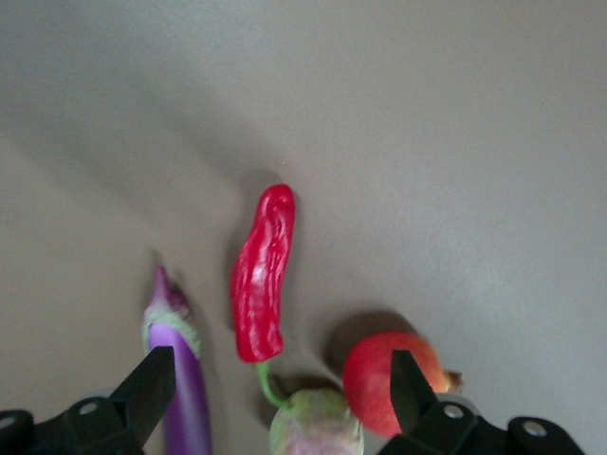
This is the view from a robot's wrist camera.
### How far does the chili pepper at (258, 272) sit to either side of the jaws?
23 mm left

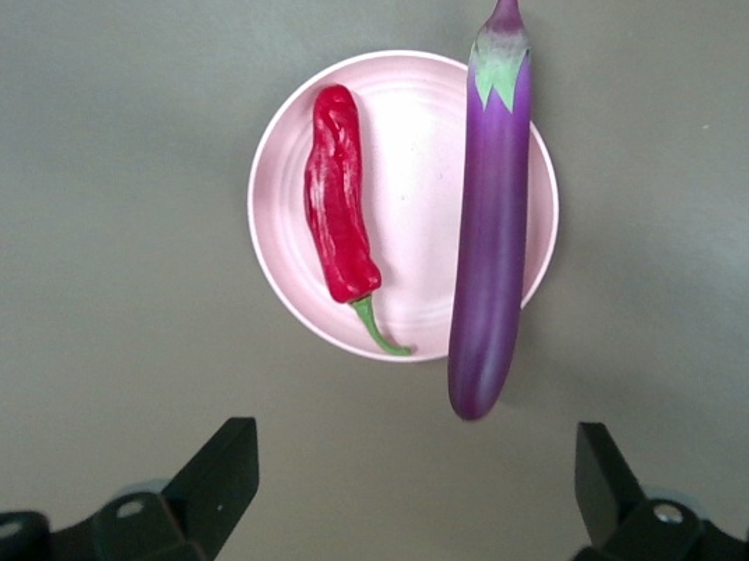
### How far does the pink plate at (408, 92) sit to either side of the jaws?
17 mm left

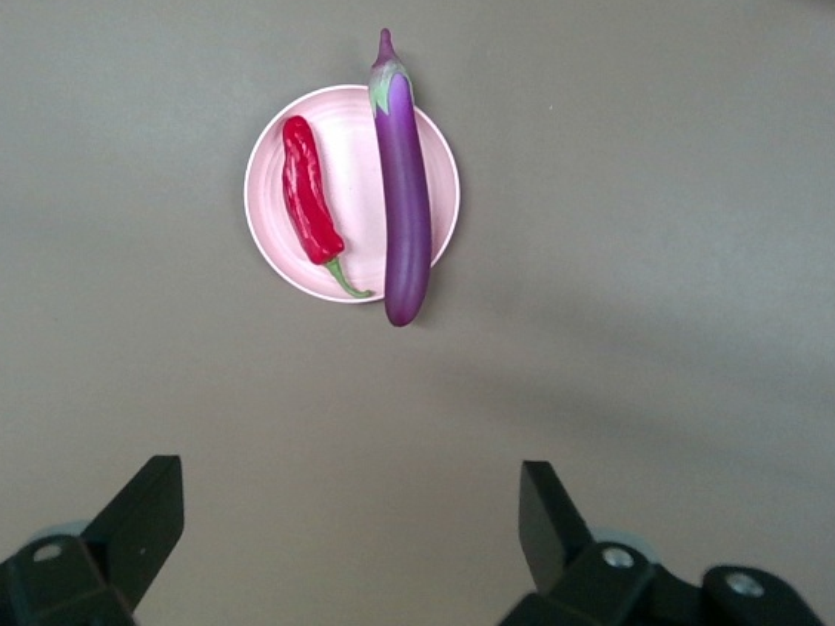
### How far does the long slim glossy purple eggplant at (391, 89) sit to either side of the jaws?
13 mm right

